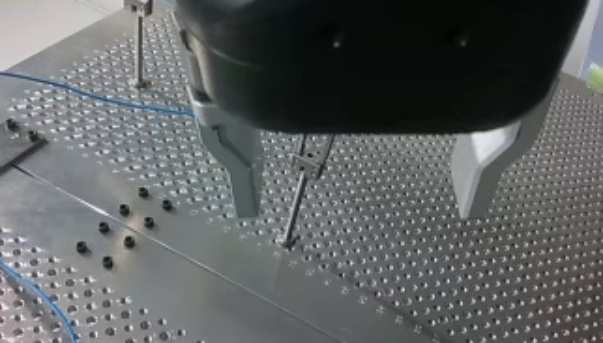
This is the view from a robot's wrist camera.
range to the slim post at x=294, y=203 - 56.6 cm
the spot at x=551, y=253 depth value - 67.3 cm
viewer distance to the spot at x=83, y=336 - 48.7 cm
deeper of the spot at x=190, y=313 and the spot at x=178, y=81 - The spot at x=178, y=81
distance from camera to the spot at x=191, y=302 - 53.0 cm
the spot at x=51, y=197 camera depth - 58.5 cm
